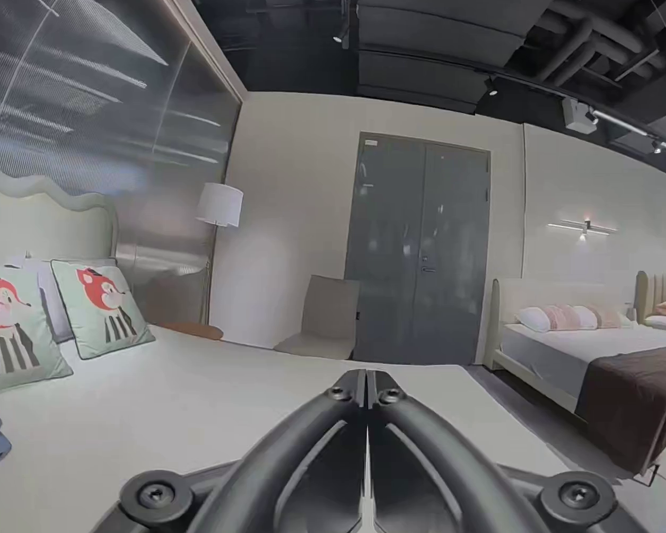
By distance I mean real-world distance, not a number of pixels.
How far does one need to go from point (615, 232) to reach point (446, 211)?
243.4 cm

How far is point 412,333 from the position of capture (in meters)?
2.899

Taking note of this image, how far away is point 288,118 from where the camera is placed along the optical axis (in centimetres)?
297.0

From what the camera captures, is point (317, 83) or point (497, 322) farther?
point (317, 83)

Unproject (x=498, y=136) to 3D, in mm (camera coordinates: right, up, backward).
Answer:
(1832, 1455, -2815)

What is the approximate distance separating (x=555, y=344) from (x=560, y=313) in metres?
0.753

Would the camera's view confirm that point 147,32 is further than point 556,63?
No

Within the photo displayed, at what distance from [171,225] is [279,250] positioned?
108.6 cm

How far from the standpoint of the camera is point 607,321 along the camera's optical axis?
2.109 meters

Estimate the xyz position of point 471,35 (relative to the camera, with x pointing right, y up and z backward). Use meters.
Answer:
(1.007, 1.766, -1.665)

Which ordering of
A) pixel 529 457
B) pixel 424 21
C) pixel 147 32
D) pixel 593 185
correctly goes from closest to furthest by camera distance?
pixel 529 457 → pixel 147 32 → pixel 424 21 → pixel 593 185

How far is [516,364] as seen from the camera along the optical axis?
218.0 cm

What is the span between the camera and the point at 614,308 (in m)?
2.297

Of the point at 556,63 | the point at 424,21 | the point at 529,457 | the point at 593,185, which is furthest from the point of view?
the point at 593,185

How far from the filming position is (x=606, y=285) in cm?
259.8

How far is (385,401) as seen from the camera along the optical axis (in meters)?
0.087

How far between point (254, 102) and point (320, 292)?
2.328 m

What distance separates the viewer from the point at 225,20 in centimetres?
277.2

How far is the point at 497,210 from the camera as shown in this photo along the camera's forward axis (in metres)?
2.823

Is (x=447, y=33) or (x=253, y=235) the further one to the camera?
(x=253, y=235)

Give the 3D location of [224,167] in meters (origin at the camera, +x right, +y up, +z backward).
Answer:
(-1.179, 1.021, -2.970)

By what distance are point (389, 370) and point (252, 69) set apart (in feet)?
11.564

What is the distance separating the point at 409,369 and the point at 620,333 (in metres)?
2.264
